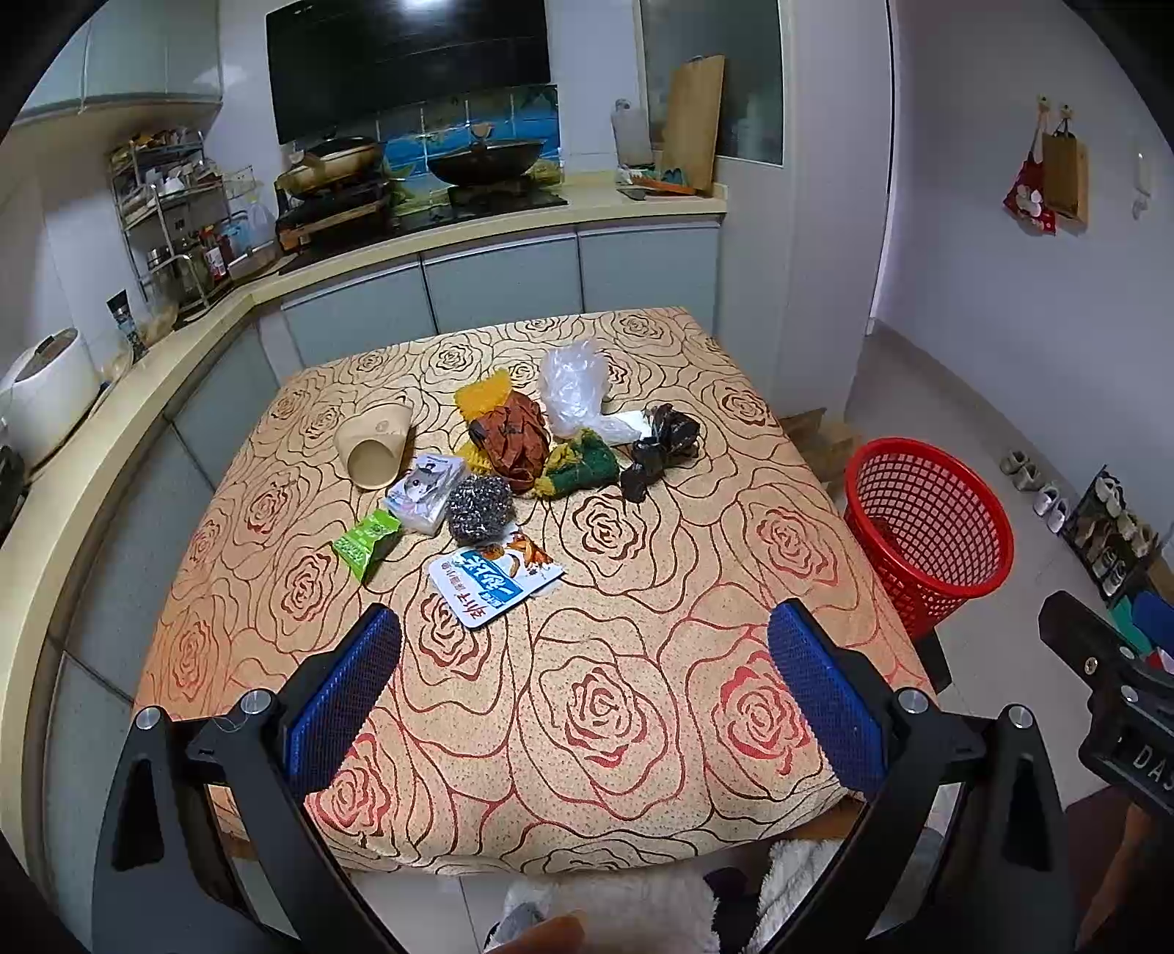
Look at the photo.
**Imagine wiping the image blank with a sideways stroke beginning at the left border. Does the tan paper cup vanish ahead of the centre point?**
Yes.

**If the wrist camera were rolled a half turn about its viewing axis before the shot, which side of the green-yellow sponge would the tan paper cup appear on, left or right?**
Right.

